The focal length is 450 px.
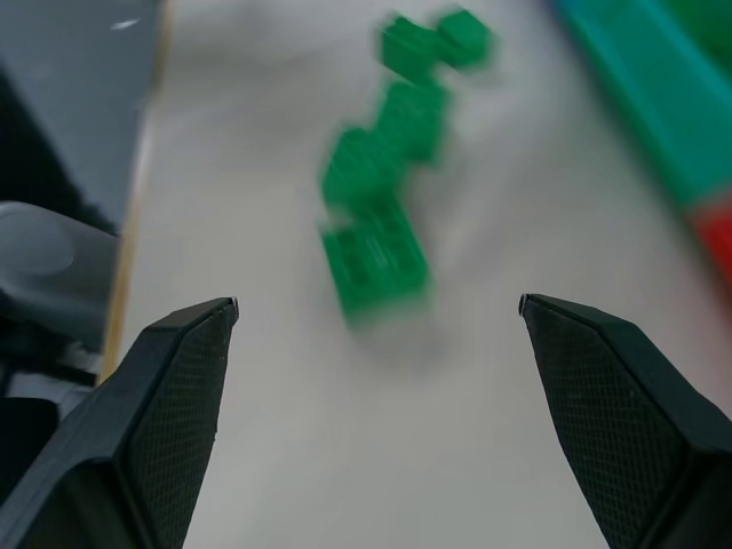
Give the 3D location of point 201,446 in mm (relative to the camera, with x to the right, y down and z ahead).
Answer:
(-27, 30, 78)

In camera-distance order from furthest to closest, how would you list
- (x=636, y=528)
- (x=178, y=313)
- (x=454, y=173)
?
(x=454, y=173) > (x=178, y=313) > (x=636, y=528)

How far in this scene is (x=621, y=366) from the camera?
0.067 m

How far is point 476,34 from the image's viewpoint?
0.225 meters

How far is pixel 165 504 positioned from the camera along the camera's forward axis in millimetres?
63

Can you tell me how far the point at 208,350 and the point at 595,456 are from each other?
0.226 feet

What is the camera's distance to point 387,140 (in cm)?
18.5

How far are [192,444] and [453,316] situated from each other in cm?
11.5

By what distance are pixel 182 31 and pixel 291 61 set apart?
0.077 meters

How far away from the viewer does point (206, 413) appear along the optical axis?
0.081 meters

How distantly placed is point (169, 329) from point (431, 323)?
0.111 metres

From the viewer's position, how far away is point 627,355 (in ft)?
0.223

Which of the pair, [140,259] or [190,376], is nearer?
[190,376]

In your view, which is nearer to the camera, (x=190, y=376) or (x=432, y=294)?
(x=190, y=376)

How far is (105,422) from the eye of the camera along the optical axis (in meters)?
0.057

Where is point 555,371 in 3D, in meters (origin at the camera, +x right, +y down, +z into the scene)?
(0.039, 0.019, 0.089)

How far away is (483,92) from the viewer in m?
0.229

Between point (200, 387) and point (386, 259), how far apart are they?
0.311 ft

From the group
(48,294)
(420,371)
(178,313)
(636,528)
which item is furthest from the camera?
(48,294)

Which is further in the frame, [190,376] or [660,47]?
[660,47]

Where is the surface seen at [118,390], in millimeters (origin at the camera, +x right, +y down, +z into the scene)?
(-33, 16, 62)

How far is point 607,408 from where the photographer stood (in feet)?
0.229

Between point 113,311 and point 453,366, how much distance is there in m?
0.129
